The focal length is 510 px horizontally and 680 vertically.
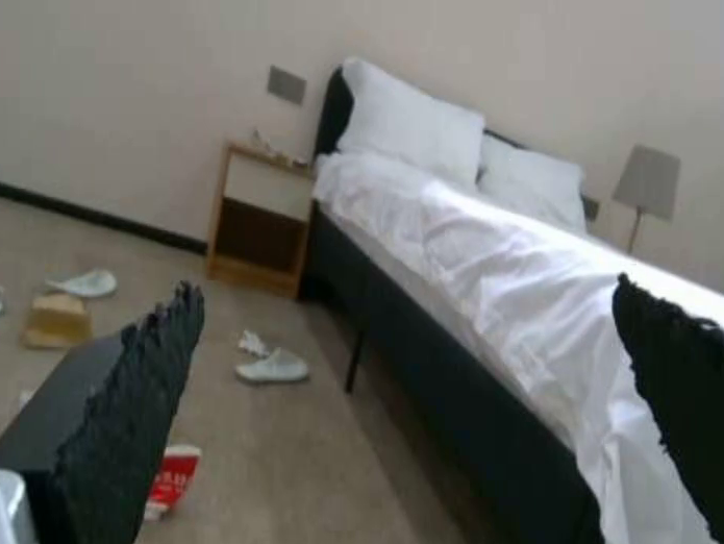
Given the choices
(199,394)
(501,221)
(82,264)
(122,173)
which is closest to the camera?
(501,221)

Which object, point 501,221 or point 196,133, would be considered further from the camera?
point 196,133

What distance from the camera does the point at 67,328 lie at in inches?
50.46

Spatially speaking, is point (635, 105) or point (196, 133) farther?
point (635, 105)

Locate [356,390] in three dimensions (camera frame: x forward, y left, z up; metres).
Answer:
(1.673, 0.017, -0.296)

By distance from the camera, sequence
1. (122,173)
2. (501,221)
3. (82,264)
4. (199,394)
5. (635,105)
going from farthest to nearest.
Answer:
(635,105) > (122,173) > (82,264) > (199,394) > (501,221)

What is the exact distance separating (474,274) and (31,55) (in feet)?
6.661

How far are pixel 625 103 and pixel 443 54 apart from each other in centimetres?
119.3

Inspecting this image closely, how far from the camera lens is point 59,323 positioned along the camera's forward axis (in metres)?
1.272

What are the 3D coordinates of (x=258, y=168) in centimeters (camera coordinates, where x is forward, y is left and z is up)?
(215.2, 43.1, 32.3)

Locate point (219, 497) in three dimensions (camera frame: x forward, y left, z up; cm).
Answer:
(99.5, 28.3, -33.7)

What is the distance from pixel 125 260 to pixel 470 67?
71.09 inches

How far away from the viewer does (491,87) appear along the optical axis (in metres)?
2.727

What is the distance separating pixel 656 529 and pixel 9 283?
5.494 ft

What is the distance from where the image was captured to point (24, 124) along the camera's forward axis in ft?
7.053

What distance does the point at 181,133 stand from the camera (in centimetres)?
234.0

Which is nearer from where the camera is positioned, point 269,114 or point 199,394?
point 199,394

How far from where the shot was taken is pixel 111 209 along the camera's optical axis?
2302 mm

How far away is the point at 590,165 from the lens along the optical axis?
118.48 inches

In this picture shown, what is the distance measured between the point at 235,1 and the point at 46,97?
85.0 centimetres

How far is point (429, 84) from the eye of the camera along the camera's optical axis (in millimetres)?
2638

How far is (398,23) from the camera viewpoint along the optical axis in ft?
8.292

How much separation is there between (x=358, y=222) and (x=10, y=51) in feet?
5.142
